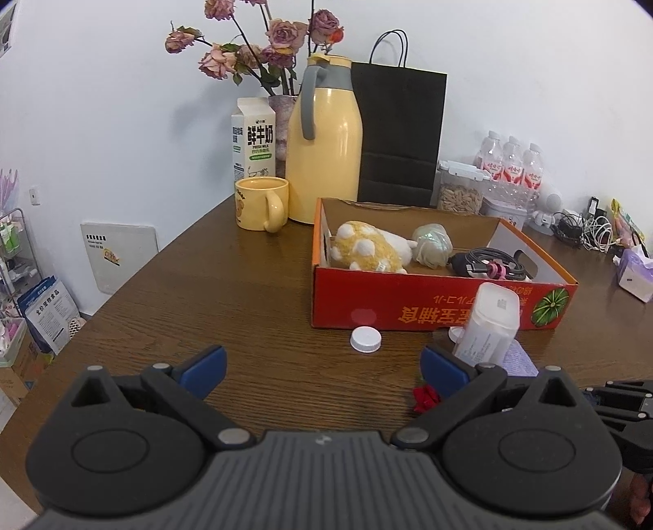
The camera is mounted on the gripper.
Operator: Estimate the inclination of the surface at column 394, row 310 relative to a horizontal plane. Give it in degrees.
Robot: 86
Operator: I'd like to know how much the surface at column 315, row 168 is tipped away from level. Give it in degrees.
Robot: 90
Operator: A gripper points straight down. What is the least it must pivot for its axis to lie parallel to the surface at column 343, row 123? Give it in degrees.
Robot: 10
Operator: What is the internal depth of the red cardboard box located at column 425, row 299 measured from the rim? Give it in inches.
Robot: 2.8
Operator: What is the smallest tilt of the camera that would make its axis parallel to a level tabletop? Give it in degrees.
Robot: 29
